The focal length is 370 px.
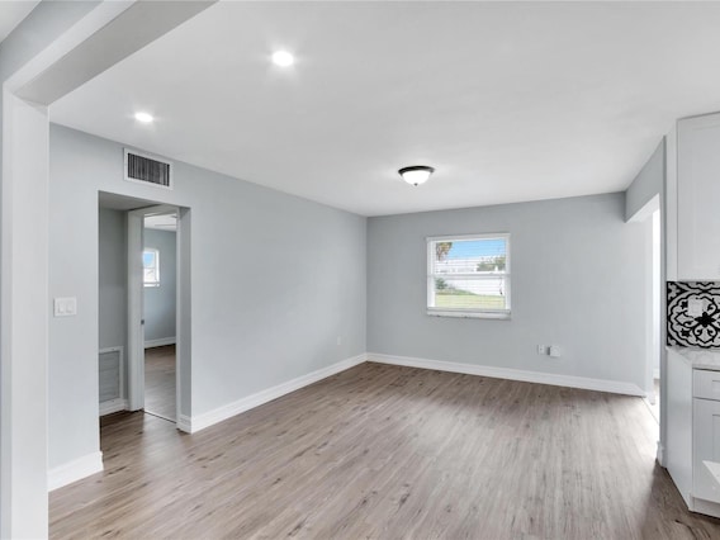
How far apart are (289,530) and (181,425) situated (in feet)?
6.24

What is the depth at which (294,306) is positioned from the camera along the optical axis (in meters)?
4.82

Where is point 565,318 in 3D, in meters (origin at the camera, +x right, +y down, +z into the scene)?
(2.77, 0.66, 4.97)

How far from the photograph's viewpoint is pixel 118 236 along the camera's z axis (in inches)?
164

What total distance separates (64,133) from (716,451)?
4790 mm

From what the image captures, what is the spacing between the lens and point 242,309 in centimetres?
405

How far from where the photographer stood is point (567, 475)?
9.05ft

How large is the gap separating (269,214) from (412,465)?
3086 millimetres

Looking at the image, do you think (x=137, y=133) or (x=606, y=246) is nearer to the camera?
(x=137, y=133)

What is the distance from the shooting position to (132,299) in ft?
13.5

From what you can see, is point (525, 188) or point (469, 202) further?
point (469, 202)

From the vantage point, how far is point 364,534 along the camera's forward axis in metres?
2.13

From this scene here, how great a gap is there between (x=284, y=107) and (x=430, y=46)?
3.32 feet

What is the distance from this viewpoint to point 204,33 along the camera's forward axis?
5.35 feet

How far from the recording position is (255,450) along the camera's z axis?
3.11m

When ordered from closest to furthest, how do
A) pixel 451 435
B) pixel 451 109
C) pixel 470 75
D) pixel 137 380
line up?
1. pixel 470 75
2. pixel 451 109
3. pixel 451 435
4. pixel 137 380

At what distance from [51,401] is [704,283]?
4.87 meters

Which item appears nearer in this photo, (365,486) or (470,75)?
(470,75)

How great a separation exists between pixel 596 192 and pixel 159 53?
4.87m

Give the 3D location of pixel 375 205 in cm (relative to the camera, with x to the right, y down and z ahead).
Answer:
(24, -96, 552)

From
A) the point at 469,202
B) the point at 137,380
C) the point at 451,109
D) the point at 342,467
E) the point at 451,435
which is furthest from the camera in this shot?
the point at 469,202

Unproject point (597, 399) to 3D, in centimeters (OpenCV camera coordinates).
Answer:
(283, 155, 440)

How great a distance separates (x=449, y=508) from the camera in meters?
2.37
